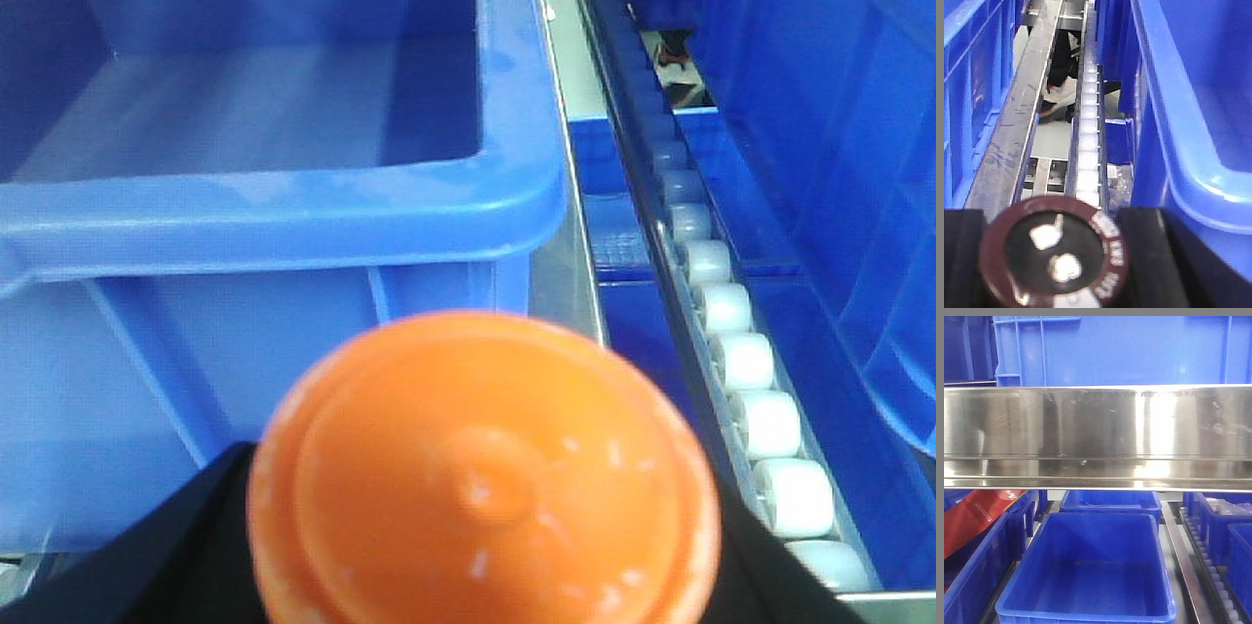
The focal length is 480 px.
What's the camera depth reading for the cylindrical capacitor at column 1054, row 256? Answer in a sentence.
In camera coordinates, the cylindrical capacitor at column 1054, row 256 has a depth of 3.5 in.
Depth comparison between the roller track at column 1088, row 144 and the spot at column 1247, row 225: which is farther? Answer in a sentence.
Looking at the roller track at column 1088, row 144 and the spot at column 1247, row 225, the one further back is the roller track at column 1088, row 144.
Need the closer of the spot at column 1008, row 151 and the spot at column 1120, row 14 to the camera. Answer in a sentence.
Of the spot at column 1008, row 151 and the spot at column 1120, row 14, the camera is closer to the spot at column 1008, row 151.
Estimate how far from the lens the spot at column 1084, row 97 is. Answer in a sentence.
The scene depth at the spot at column 1084, row 97 is 25.0 in.
Could you estimate how far the spot at column 1030, row 41 is from the camera? Answer in a sentence.
The z-distance from the camera to the spot at column 1030, row 41 is 28.3 in.
Does the gap between the lens and the spot at column 1043, row 270 exceed 2.7 in? Write 1 for yes and 0 for no.
1
Could you tell me how far apart the spot at column 1120, row 14 and the cylindrical capacitor at column 1054, row 256 really are? Answer in a sentence.
Between the spot at column 1120, row 14 and the cylindrical capacitor at column 1054, row 256, the distance is 23.2 in.
